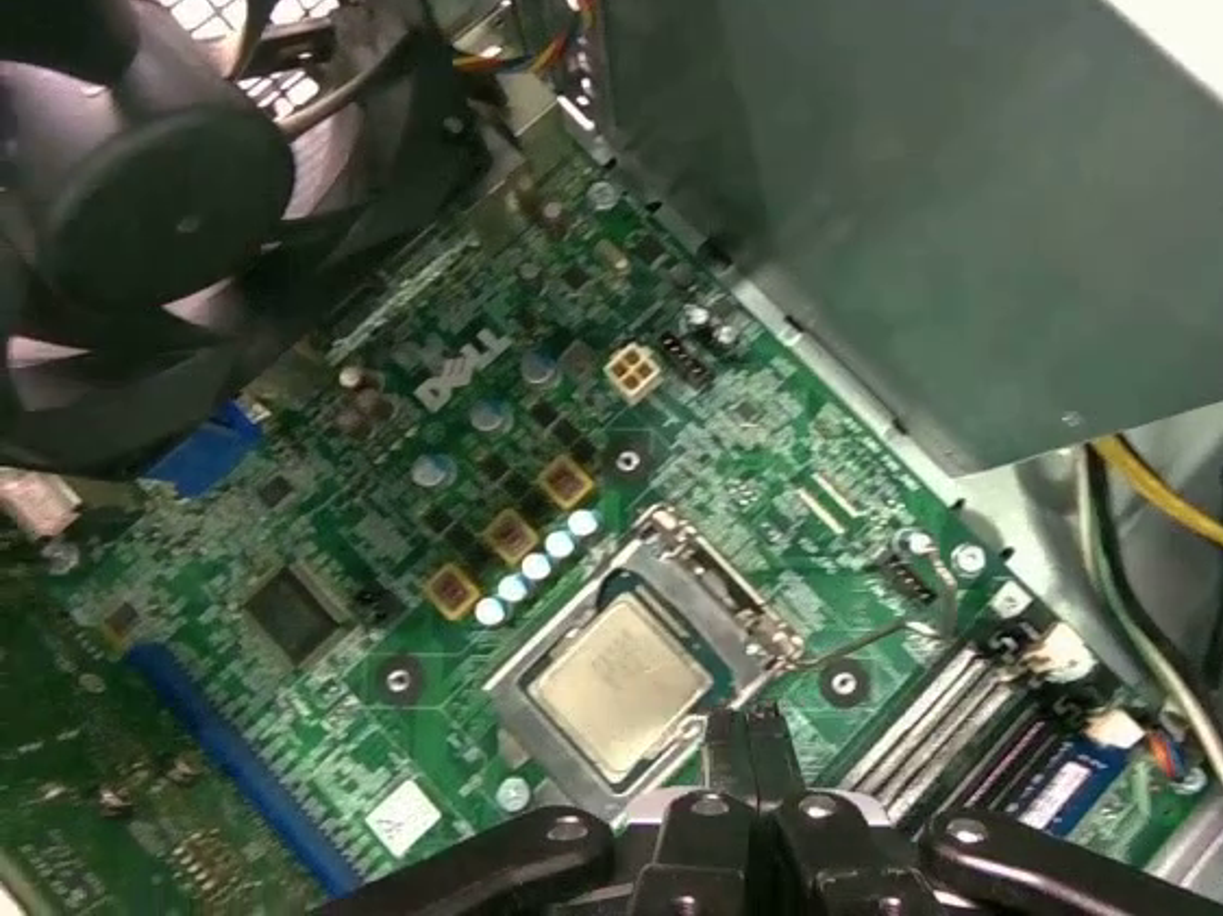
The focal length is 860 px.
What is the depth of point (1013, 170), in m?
0.116
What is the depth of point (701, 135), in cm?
19.0
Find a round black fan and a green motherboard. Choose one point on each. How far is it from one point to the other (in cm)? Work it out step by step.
Round black fan: pixel (181, 225), depth ≈ 12.3 cm
Green motherboard: pixel (553, 377), depth ≈ 21.9 cm
Offset in the image plane ≈ 4.2 cm
Depth offset = 21.9 - 12.3 = 9.6 cm
Distance = sqrt(offset in the image plane^2 + depth offset^2) = sqrt(4.2^2 + 9.6^2) = 10.5 cm
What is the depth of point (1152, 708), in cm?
21.0
